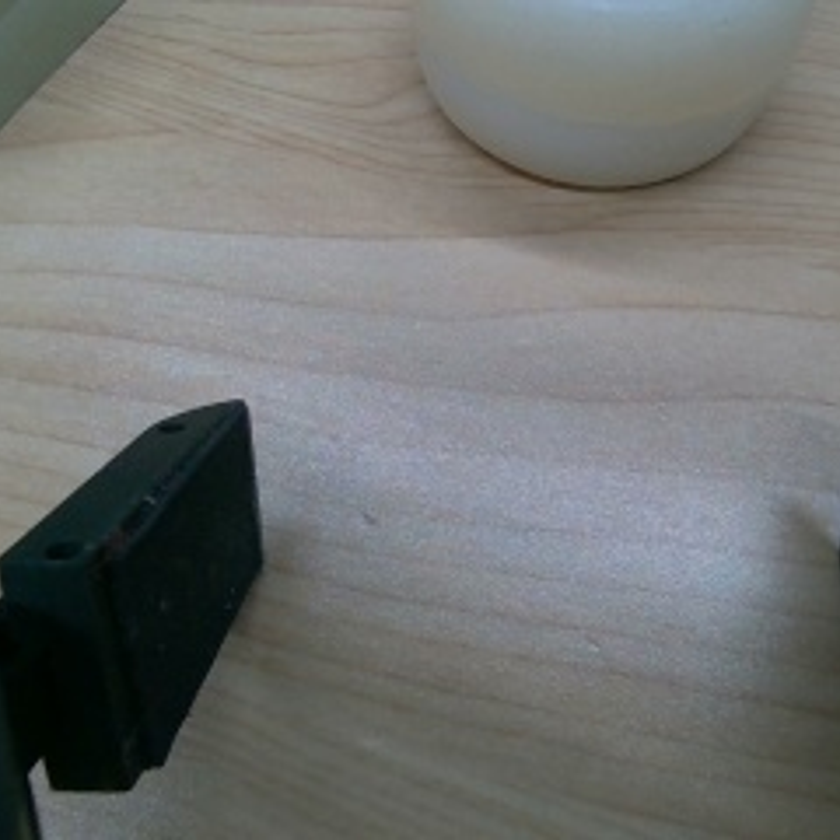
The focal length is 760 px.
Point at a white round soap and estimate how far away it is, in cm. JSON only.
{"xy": [607, 92], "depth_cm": 11.0}
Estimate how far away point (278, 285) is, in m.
0.122
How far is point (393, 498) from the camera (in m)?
0.106
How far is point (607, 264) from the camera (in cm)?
12.5
